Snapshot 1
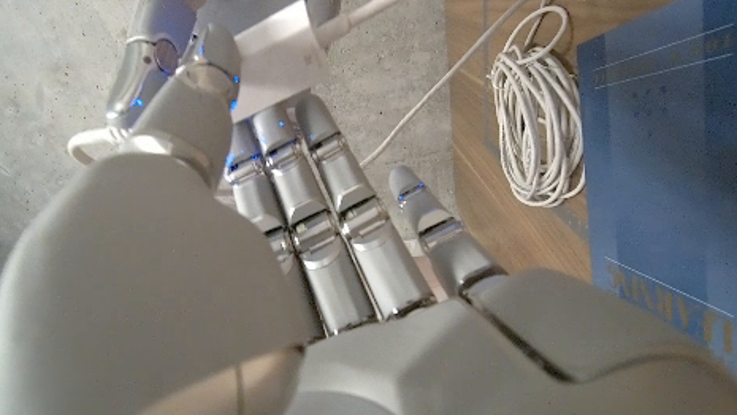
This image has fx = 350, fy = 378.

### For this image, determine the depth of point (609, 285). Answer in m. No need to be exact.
about 0.35 meters

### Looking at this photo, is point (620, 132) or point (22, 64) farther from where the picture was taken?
point (22, 64)

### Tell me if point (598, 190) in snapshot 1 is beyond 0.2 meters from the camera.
yes

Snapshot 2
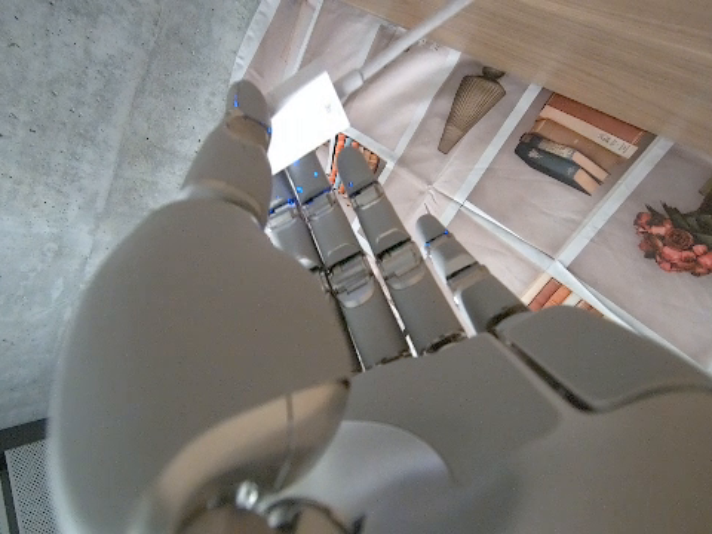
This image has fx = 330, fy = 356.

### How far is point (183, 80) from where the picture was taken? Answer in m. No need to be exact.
about 0.89 meters

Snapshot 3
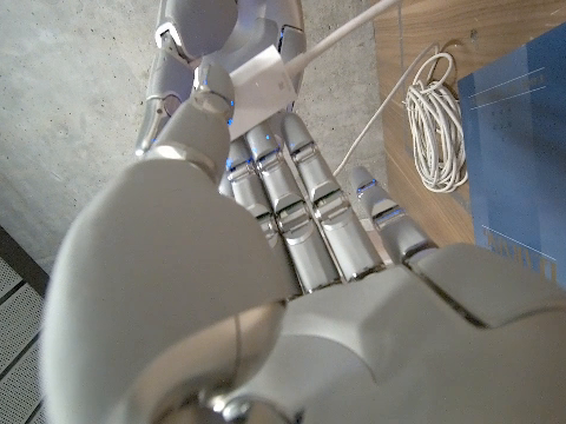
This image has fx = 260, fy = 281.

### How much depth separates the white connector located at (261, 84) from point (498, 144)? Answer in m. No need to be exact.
about 0.15 meters

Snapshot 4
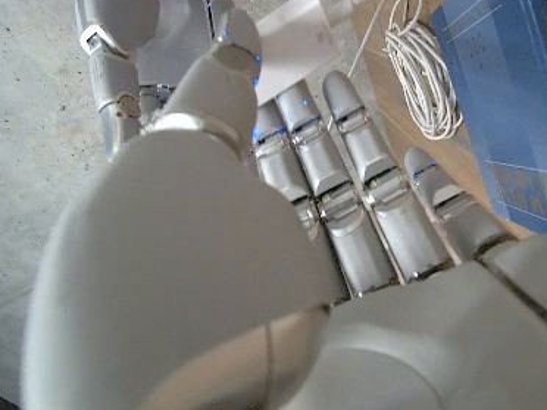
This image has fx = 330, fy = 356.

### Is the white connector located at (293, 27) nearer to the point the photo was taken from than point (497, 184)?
yes

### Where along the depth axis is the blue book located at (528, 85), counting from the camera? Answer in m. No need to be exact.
about 0.23 meters

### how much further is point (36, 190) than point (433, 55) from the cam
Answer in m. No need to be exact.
about 0.58 meters

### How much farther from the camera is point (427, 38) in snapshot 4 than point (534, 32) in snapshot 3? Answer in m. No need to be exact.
0.17 meters

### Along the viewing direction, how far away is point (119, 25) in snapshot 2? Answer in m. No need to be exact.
about 0.74 meters

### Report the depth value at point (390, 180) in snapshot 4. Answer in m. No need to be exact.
about 0.11 meters

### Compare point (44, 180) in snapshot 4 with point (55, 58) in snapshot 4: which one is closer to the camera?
point (55, 58) in snapshot 4

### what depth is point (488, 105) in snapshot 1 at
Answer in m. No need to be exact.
about 0.63 meters

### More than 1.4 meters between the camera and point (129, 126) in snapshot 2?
no

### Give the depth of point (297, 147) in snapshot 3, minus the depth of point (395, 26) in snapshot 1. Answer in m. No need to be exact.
-0.66 meters

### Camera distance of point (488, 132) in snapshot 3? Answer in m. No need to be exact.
about 0.29 meters

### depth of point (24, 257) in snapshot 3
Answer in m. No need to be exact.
about 1.14 meters

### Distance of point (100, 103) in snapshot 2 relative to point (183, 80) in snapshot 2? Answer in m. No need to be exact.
about 0.21 meters

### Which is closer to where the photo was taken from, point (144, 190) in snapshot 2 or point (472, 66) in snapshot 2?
point (472, 66) in snapshot 2

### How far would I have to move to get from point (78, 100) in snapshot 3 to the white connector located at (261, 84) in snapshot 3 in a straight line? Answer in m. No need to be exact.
about 0.98 meters

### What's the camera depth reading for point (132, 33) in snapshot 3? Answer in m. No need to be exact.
about 0.74 meters

